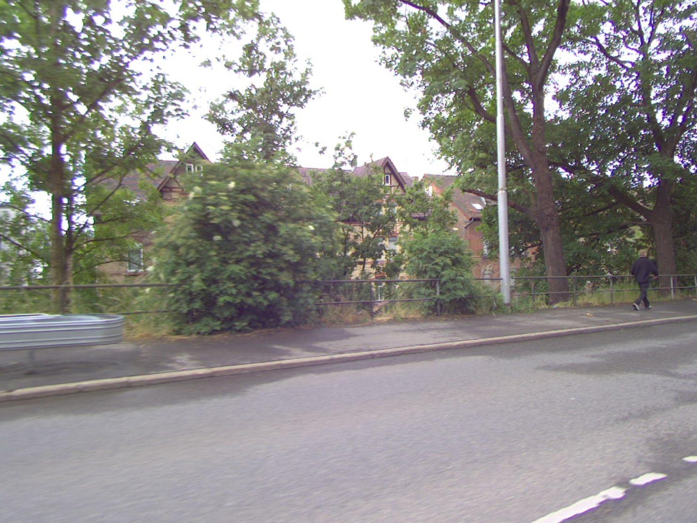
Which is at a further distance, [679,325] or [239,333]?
[679,325]

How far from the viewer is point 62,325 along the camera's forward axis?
563 cm

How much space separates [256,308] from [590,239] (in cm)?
1765

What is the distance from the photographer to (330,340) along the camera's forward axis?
26.3 ft

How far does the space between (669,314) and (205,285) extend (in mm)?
12225

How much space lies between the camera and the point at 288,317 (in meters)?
9.48

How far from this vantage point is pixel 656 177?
753 inches

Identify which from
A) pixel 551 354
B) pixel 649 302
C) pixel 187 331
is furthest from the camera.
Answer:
pixel 649 302

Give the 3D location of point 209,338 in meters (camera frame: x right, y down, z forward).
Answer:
(-2.42, 1.29, 8.02)

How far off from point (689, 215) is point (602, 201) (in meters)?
4.49

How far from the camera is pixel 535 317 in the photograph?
1094 cm

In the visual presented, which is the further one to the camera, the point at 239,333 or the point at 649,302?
the point at 649,302

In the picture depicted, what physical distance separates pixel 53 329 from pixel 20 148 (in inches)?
207

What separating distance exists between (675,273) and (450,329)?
17.3m

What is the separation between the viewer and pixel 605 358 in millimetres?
7197

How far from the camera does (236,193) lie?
8.53 meters

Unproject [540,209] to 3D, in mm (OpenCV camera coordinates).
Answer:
(6205, -1617, 15274)

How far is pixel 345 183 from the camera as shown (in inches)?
941

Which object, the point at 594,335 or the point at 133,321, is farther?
the point at 594,335

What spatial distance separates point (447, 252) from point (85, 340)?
8.67m

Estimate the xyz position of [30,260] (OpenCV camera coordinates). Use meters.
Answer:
(-12.39, -0.02, 17.76)

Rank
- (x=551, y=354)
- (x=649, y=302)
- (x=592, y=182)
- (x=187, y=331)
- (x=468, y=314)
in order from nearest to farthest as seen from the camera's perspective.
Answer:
(x=551, y=354) → (x=187, y=331) → (x=468, y=314) → (x=649, y=302) → (x=592, y=182)

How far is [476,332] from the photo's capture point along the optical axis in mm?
9079
